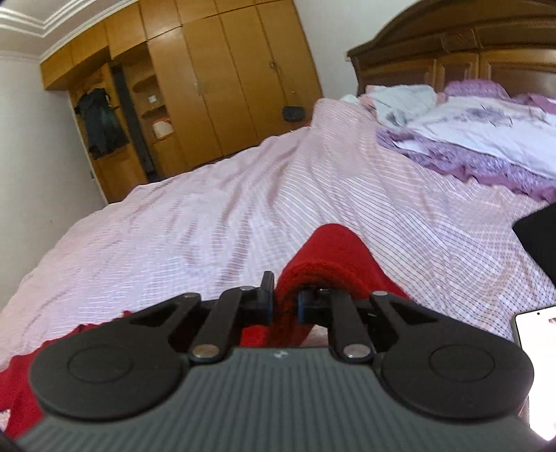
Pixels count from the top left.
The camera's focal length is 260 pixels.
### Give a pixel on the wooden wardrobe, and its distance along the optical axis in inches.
column 226, row 80, 92.2 in

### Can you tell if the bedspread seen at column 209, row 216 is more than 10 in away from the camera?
yes

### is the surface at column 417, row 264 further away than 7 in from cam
yes

